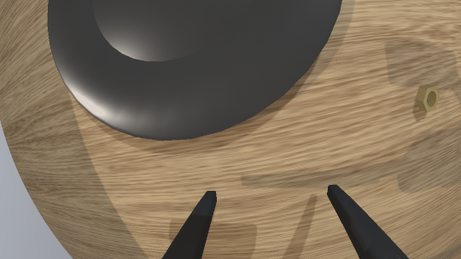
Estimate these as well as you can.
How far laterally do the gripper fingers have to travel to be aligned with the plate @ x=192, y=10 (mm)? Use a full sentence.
The arm's lateral step to align the jaws with the plate @ x=192, y=10 is 51 millimeters to the left.

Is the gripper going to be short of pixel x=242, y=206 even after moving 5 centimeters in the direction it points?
no

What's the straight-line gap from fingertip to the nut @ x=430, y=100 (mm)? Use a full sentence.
The distance separating the nut @ x=430, y=100 from the fingertips is 148 millimeters.

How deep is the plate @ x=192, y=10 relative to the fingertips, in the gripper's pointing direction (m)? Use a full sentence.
To be level with the plate @ x=192, y=10, the gripper must still advance 0.012 meters.

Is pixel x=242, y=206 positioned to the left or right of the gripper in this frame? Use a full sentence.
Relative to the end effector, pixel x=242, y=206 falls on the left.

